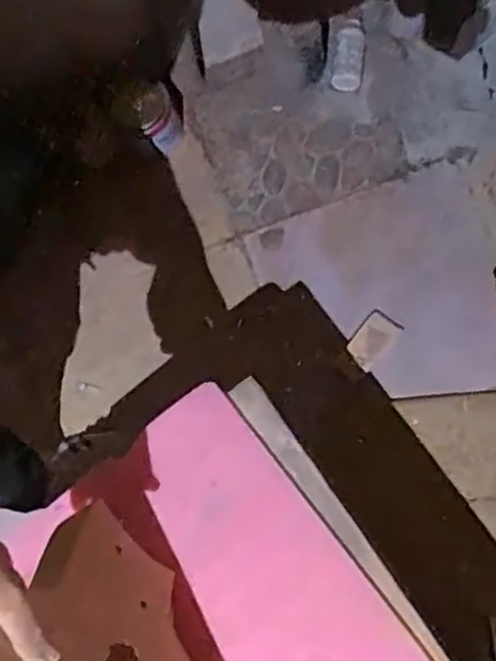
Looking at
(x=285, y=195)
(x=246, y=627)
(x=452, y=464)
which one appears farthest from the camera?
(x=285, y=195)

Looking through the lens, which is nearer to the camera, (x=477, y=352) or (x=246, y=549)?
(x=246, y=549)

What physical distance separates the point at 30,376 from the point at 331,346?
51.3cm

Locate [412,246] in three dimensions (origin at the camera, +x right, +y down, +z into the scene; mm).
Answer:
(267, -137, 1138)

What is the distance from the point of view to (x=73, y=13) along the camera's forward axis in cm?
105.7

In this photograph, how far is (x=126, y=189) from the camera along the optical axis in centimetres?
122.4

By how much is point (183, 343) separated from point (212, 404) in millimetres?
453

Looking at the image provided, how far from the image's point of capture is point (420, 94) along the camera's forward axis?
1.154m

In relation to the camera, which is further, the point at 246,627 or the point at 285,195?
the point at 285,195

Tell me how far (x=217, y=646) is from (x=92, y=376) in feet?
2.000

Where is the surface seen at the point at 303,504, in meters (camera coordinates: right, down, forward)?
(0.056, 0.172, 0.720)

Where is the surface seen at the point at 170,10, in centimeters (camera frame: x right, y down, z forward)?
(-12.6, -52.0, 115.0)

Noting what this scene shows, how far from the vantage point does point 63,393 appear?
3.988 feet

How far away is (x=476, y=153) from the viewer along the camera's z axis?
114.3 cm

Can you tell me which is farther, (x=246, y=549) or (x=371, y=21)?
(x=371, y=21)

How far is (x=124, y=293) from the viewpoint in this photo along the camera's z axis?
1.237 m

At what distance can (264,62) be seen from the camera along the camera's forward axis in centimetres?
120.1

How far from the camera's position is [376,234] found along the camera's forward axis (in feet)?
3.767

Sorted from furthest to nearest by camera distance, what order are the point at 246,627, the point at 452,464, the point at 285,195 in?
the point at 285,195 → the point at 452,464 → the point at 246,627

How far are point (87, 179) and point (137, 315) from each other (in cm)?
24.6

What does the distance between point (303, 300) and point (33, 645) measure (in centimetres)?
76.3

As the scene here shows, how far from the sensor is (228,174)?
3.982 ft

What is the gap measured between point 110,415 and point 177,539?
0.492 meters
